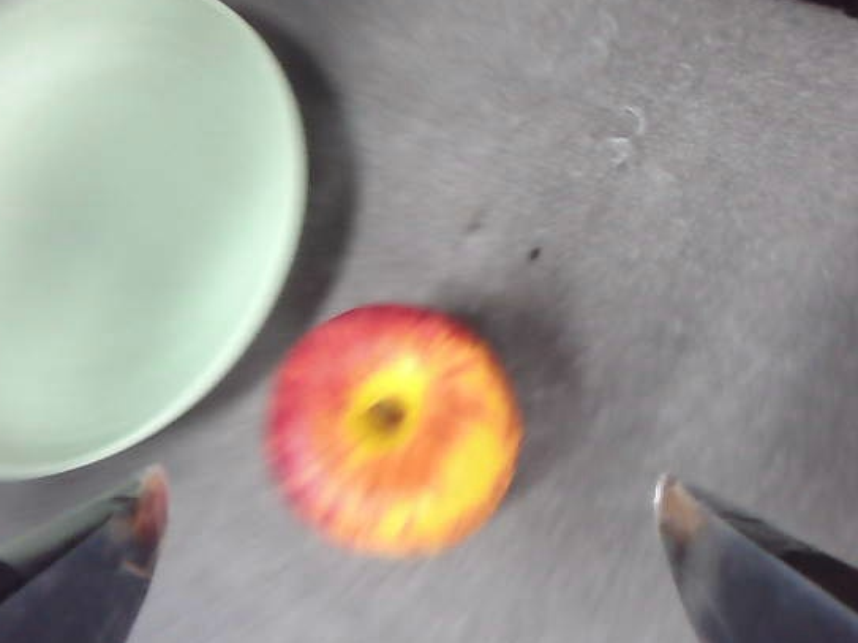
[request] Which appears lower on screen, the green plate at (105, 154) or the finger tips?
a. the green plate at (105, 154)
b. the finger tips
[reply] b. the finger tips
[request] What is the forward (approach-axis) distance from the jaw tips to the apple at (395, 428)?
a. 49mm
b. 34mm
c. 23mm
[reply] a. 49mm
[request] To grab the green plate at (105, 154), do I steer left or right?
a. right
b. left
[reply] b. left
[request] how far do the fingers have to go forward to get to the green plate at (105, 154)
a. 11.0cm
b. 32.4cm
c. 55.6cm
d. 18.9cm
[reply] d. 18.9cm
